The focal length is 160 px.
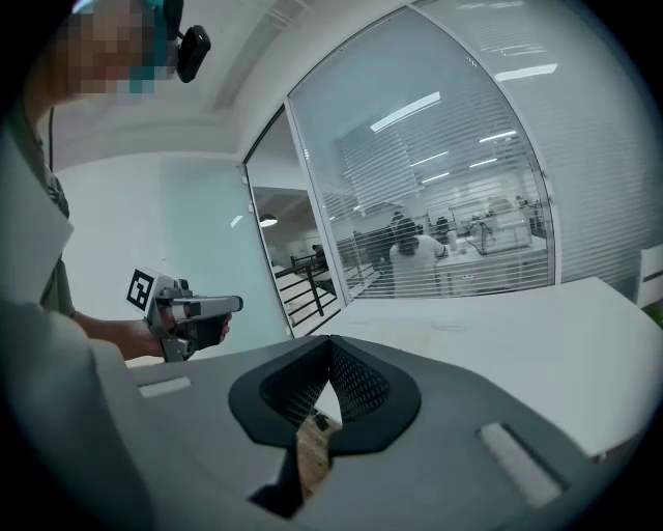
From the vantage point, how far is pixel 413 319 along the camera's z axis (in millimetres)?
533

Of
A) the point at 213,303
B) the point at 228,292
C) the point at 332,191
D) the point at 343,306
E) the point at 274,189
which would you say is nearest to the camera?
the point at 213,303

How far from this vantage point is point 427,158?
1.719 ft

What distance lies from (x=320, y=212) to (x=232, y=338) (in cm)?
142.5

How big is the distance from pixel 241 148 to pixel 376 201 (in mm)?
1704

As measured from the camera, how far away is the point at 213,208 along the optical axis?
1.27m

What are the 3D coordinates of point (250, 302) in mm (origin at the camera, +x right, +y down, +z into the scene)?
(-833, 422, 1439)

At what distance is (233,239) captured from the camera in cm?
139.4

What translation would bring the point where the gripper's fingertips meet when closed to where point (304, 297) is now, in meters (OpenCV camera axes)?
(-0.456, 0.535, 2.331)

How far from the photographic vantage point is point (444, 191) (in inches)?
20.61

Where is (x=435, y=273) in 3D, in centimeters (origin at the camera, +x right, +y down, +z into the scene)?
(45.6, 5.8, 62.2)

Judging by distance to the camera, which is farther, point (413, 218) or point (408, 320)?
point (413, 218)

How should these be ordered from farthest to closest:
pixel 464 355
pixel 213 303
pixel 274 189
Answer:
pixel 274 189
pixel 464 355
pixel 213 303

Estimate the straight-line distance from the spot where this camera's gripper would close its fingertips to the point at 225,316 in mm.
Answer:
214

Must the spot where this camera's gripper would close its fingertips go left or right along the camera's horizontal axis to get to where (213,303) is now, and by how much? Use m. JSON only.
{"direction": "left", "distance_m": 0.170}

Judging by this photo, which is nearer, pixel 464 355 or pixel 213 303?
pixel 213 303

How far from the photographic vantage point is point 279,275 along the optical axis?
199.9 cm

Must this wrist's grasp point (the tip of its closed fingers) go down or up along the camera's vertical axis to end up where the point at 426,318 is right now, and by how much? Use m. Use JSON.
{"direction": "down", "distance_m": 0.164}

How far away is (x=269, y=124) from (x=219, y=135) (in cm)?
75.5

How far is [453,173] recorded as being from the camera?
0.48 meters

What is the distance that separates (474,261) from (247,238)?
5.841ft

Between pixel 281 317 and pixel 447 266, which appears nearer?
pixel 447 266

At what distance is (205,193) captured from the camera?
121.4cm

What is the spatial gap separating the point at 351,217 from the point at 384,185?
24.3cm

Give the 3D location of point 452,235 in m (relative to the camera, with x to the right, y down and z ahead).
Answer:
(0.490, -0.100, 0.549)

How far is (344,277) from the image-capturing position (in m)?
0.97

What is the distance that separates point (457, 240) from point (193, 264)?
1.85 m
